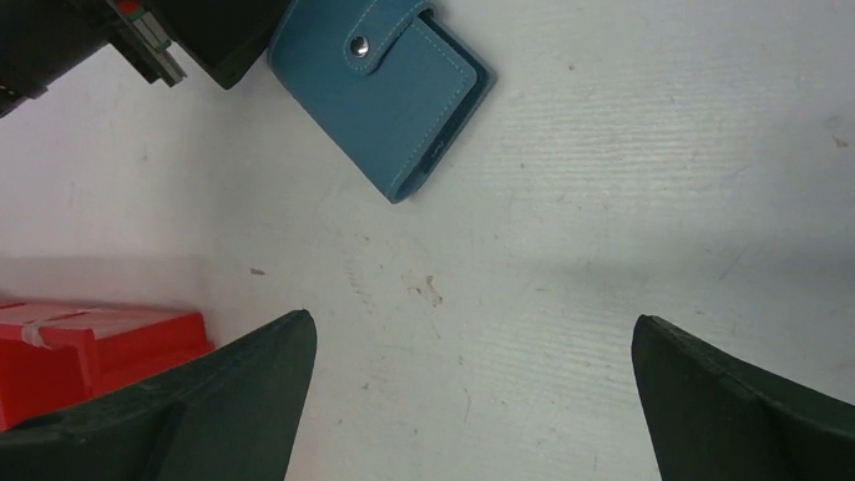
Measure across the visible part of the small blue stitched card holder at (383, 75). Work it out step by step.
Real size ≈ 7.5 cm
Opposite edges: (316, 120), (430, 15)
Size in pixels = √((430 - 316)² + (120 - 15)²) = 155 px
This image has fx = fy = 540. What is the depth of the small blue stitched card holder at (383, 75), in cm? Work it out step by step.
Depth = focal length · real size / size in pixels = 540 · 7.5 / 155 = 26.1 cm
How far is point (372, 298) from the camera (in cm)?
29.5
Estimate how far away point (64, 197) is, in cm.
42.1
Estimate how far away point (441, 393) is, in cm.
28.4
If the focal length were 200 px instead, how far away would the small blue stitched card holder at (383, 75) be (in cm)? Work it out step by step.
Depth = focal length · real size / size in pixels = 200 · 7.5 / 155 = 9.7 cm
